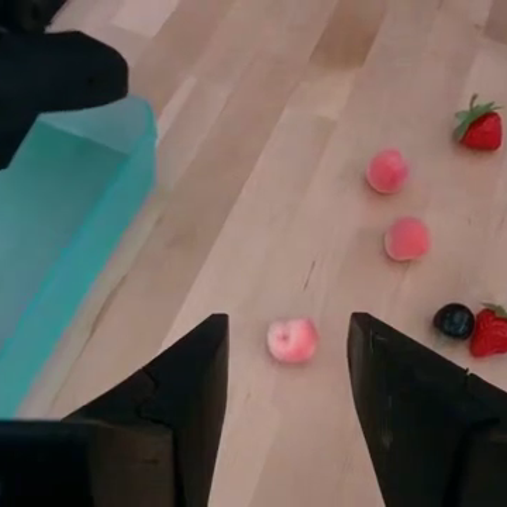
Should the end effector go left or right so it's aligned with the pink fruit at x=293, y=338?
a. right
b. left
a
In the image seen by the wrist camera, must the arm shift upward or downward to aim at the pink fruit at x=293, y=338?
a. down
b. up
a
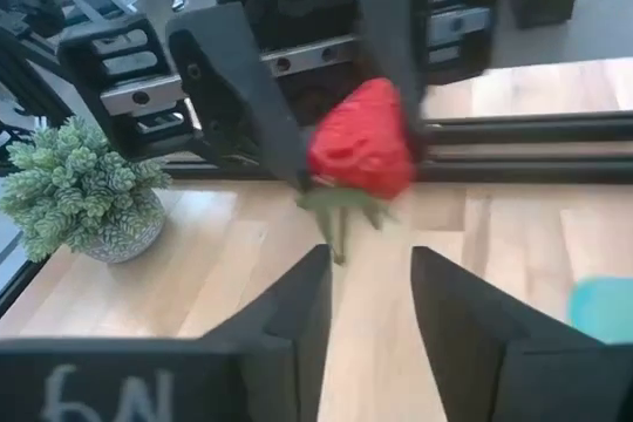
Should the end effector go left or right so it's aligned with the potted plant at x=77, y=194?
a. left
b. right
a
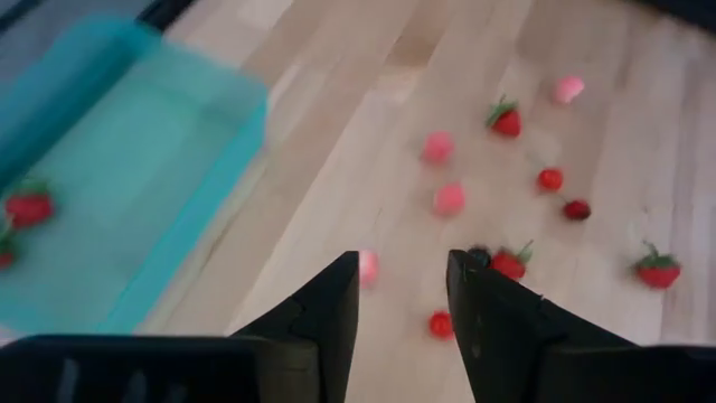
Should the end effector go left or right so it's aligned with the fruits at x=27, y=209?
a. left
b. right
a
